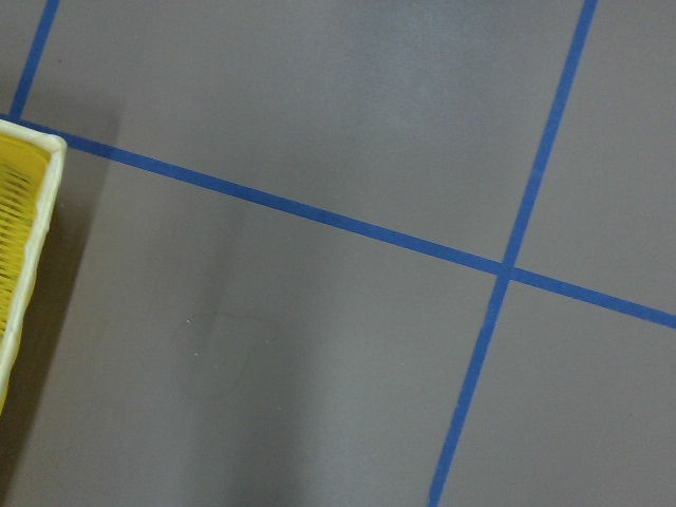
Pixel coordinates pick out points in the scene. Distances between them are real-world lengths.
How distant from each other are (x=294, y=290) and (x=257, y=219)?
0.062 meters

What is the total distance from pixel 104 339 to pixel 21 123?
0.180 meters

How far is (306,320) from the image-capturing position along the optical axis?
0.376m

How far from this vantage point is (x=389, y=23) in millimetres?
375

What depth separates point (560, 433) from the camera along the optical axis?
376 millimetres

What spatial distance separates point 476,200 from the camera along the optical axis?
1.230ft

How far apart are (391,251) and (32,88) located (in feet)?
1.002

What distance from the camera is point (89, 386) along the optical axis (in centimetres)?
37.5

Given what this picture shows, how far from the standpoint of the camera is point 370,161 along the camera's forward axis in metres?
0.375

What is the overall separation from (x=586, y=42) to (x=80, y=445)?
499 mm

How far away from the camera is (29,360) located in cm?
37.5

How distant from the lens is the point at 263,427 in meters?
0.376

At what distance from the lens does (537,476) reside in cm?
37.6

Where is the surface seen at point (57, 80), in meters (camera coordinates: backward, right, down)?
(-0.376, -0.217, -0.132)

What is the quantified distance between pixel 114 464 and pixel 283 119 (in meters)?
0.296

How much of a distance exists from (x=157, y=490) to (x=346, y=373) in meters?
0.172

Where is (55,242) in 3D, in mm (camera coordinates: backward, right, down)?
(-375, -218, -7)

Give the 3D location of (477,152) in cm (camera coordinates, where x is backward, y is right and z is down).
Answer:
(-37.5, 10.7, -7.6)
